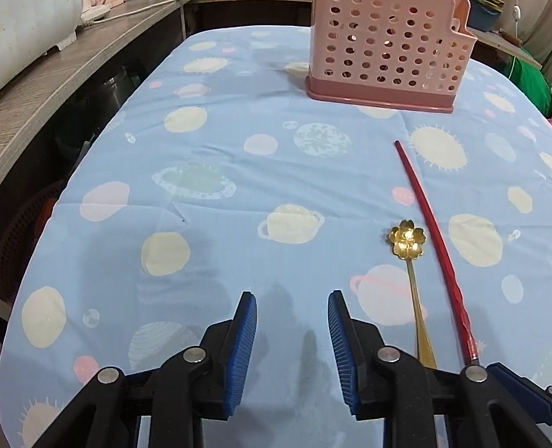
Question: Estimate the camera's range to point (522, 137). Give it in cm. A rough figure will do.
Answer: 28

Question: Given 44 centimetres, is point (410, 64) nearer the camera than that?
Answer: yes

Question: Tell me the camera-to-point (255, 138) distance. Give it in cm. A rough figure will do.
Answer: 26

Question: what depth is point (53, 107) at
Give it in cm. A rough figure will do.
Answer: 22

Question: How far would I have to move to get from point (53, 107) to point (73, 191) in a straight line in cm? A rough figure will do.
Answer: 9

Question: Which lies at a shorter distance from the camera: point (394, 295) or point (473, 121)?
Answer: point (394, 295)

